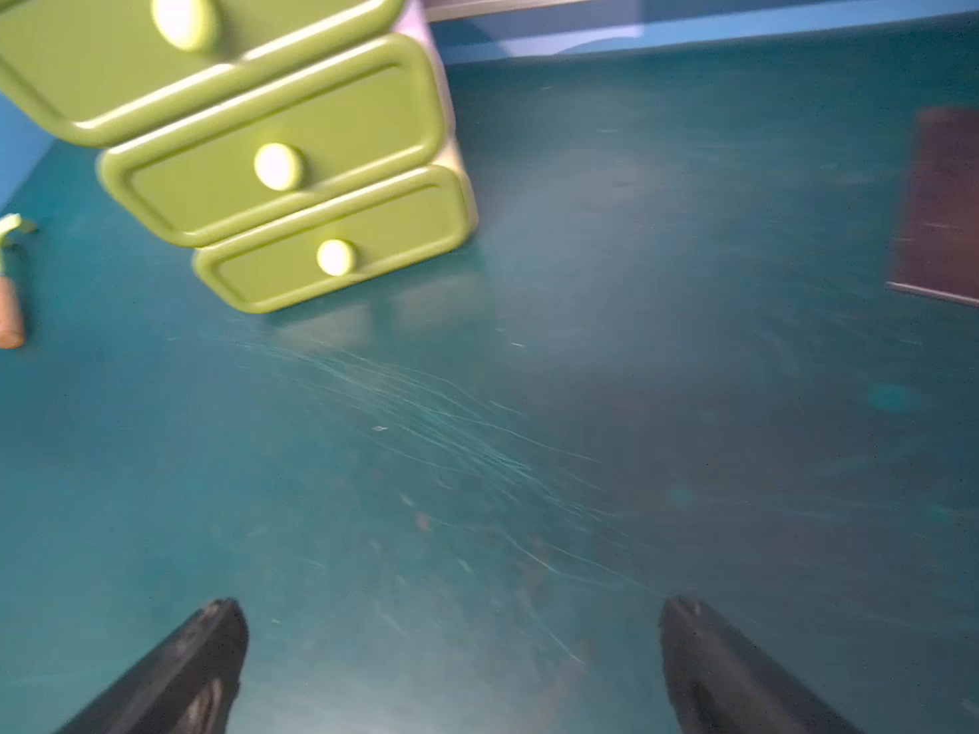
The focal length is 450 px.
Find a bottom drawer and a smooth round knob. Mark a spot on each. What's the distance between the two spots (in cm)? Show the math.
Bottom drawer: at (404, 220), depth ≈ 31.7 cm
Smooth round knob: at (337, 256), depth ≈ 32.0 cm
Offset in the image plane ≈ 5.3 cm
Depth offset = 32.0 − 31.7 = 0.3 cm
Total distance = √(offset in the image plane² + depth offset²) = √(5.3² + 0.3²) = 5.3 cm
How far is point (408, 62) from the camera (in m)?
0.231
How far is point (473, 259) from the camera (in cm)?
35.1
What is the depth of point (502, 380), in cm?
29.9
